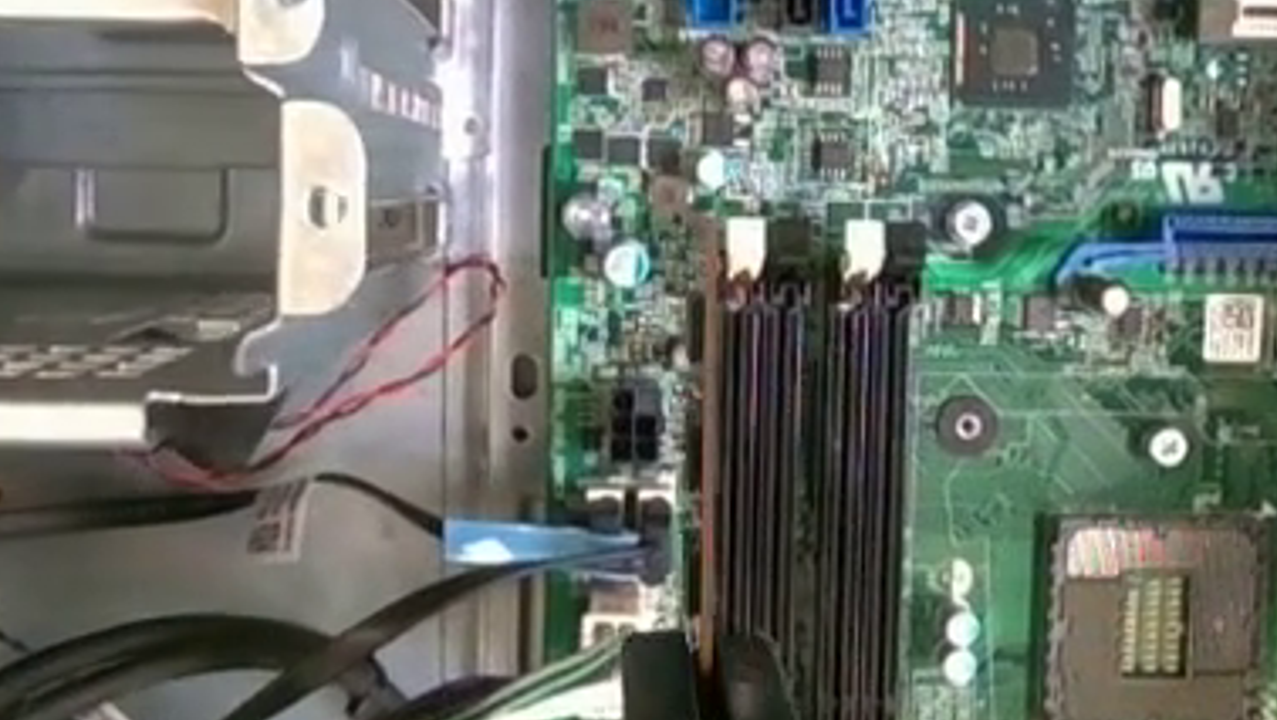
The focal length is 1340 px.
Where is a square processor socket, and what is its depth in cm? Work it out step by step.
Position in the image: (1157, 596)
Edge pixels: (1052, 623), (1261, 623)
Size in pixels = 1261 - 1052 = 209 px
Actual size ≈ 4.1 cm
Depth = focal length * actual size / size in pixels = 1340 * 4.1 / 209 = 26.3 cm
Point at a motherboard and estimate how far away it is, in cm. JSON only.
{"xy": [1119, 251], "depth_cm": 24.6}
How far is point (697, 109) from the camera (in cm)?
25.0
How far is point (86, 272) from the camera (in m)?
0.264
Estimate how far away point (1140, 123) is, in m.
0.252
